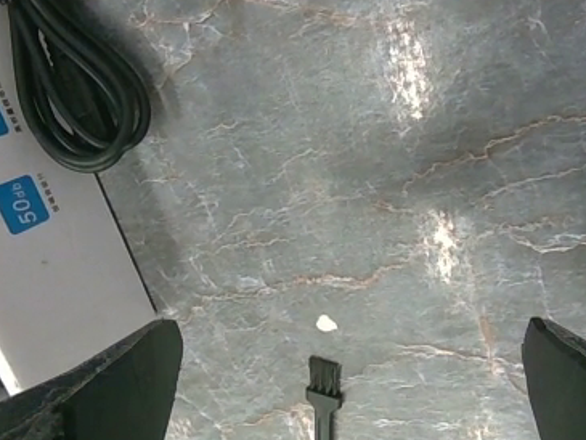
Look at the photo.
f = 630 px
How far back from the lens is the spot at x=344, y=297? (in cm) Tell me briefly.
The z-distance from the camera to the spot at x=344, y=297 is 19.9 centimeters.
How far back from the lens is the spot at x=260, y=408? (in cm) Tell me briefly.
The z-distance from the camera to the spot at x=260, y=408 is 23.8 centimeters.
How far back from the lens is the spot at x=37, y=79? (in cm) Tell me briefly.
The z-distance from the camera to the spot at x=37, y=79 is 20.1 centimeters.
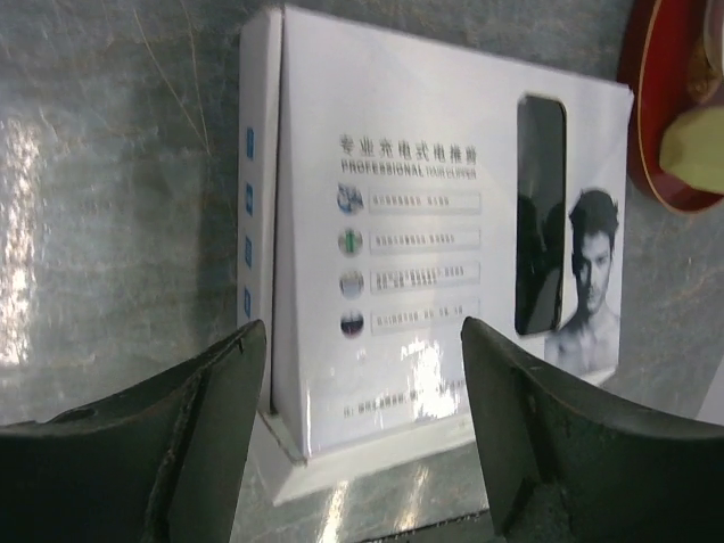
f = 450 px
How far back from the lens is the spot at x=443, y=508? (in cm) Tell me briefly.
The z-distance from the camera to the spot at x=443, y=508 is 46.0 centimeters.
How far back from the lens is the spot at x=516, y=278? (in cm) Tell me briefly.
The z-distance from the camera to the spot at x=516, y=278 is 27.4 centimeters.
How far back from the lens is the spot at x=141, y=420? (in cm) Tell me briefly.
The z-distance from the camera to the spot at x=141, y=420 is 7.0 centimeters.
